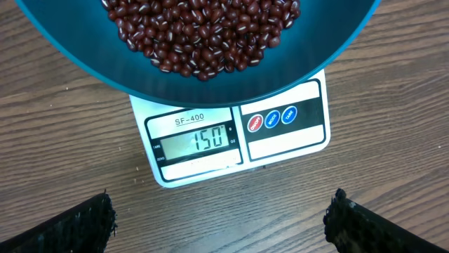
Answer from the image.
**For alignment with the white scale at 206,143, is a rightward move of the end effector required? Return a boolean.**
false

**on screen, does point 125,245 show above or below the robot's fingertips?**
Below.

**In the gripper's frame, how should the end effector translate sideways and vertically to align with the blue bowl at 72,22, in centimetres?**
7.3 centimetres to the left, 7.0 centimetres up.

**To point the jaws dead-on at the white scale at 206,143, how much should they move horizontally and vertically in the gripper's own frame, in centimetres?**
1.5 centimetres to the left, 2.1 centimetres down.

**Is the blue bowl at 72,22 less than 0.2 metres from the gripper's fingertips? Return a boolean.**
true

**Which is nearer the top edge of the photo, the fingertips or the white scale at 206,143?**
The white scale at 206,143.

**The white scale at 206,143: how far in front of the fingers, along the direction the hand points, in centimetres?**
Roughly 8.9 centimetres.

